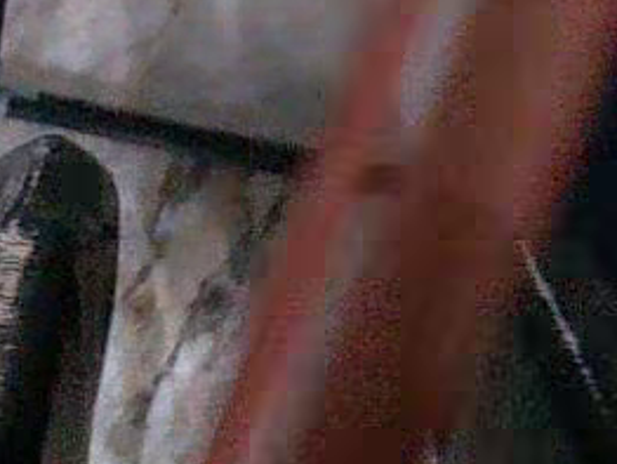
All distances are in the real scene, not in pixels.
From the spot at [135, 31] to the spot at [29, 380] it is 32.1 inches.
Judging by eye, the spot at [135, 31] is 33.2 inches from the camera.
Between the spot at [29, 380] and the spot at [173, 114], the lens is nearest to the spot at [29, 380].
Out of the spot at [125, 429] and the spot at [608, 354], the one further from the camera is the spot at [125, 429].
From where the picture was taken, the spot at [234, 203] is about 32.7 inches away.
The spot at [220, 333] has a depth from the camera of 31.2 inches.
